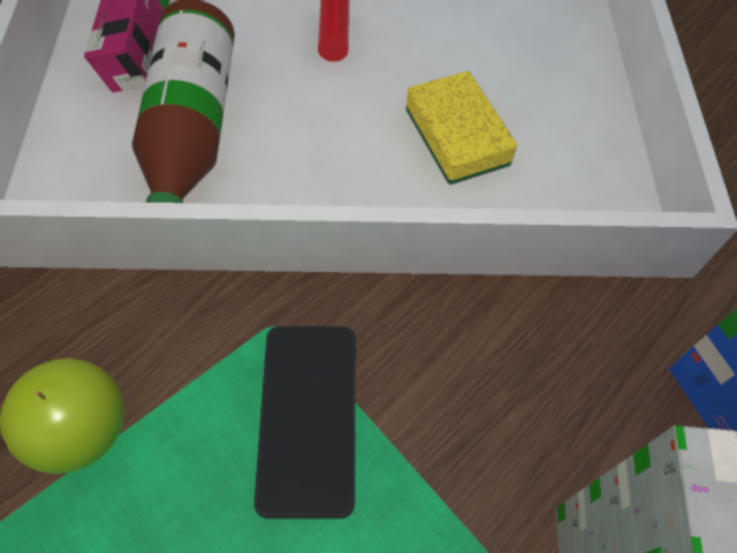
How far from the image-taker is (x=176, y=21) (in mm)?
590

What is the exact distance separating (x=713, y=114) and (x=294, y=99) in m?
0.41

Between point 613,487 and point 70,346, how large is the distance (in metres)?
0.40

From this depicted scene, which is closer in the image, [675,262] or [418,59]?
[675,262]

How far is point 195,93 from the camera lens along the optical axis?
55.4 centimetres

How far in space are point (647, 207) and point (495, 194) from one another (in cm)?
13.4

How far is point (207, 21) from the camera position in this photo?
0.60m

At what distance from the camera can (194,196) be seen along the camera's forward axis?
582 millimetres

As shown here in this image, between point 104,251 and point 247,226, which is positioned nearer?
point 247,226

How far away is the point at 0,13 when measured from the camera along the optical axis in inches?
23.01

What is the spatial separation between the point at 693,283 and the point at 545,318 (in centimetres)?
13.3

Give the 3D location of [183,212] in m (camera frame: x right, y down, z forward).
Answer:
(-0.135, -0.047, 0.487)

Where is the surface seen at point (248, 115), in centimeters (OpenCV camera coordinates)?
(-11.4, -15.2, 62.9)

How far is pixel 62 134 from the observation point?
0.61 meters

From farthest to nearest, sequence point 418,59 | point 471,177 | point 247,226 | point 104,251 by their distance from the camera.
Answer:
point 418,59, point 471,177, point 104,251, point 247,226

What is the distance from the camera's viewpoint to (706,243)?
51.2cm

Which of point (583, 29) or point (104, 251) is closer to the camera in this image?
point (104, 251)

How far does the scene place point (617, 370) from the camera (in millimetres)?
516

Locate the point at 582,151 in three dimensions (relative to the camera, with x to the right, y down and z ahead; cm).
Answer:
(19.8, -11.6, 61.9)

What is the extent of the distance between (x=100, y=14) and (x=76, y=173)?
158 millimetres

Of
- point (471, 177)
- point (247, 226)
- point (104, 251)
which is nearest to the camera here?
point (247, 226)

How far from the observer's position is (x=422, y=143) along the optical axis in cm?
61.8

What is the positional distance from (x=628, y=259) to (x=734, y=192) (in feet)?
0.51
